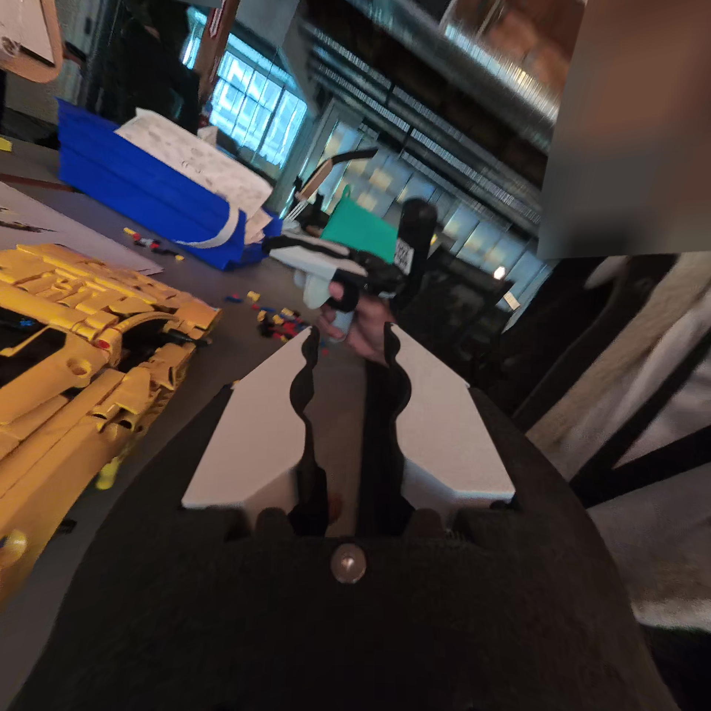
(1) Has the spot at [52, 184] got more than 31 cm of space between it and the camera? Write 1 for yes and 0 for no.
Solution: 1
(2) How much distance lies between the spot at [471, 107] and the spot at [178, 497], point to point? Reply in plain English.
Solution: Best guess: 589.8 cm.
(3) If you stretched a string from the spot at [526, 430] straight to the spot at [435, 7], how long would it be? Reply in plain English.
Solution: I get 380.5 cm.
(4) How far back from the lens is the spot at [435, 7]? Reply in plain English.
Solution: Roughly 252.3 cm from the viewpoint.
(5) Is the gap between the camera and the spot at [178, 497] smaller than 12 cm? Write 1 for yes and 0 for no.
Solution: 1
(6) The spot at [526, 430] closer than the spot at [471, 107]? Write 1 for yes and 0 for no.
Solution: 1
(7) which of the spot at [508, 159] and the spot at [108, 87] does the camera see from farther away
Reply in plain English.
Solution: That would be the spot at [508, 159].
(8) How far are the spot at [108, 87] and the spot at [52, 184] from each other? Reply in plain English.
Solution: 91.8 cm
